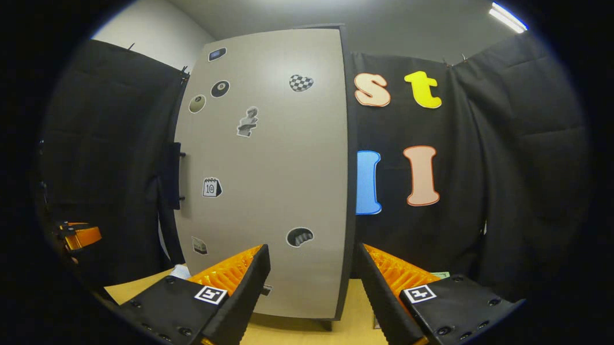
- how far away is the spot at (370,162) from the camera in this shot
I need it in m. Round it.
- 0.78 meters.
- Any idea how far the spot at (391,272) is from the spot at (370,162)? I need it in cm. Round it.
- Looks like 74 centimeters.
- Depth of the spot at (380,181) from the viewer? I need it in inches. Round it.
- Roughly 31 inches.
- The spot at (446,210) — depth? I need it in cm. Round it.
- About 68 centimeters from the camera.
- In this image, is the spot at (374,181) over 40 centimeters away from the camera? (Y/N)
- Y
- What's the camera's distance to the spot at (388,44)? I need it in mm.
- Approximately 906 millimeters.
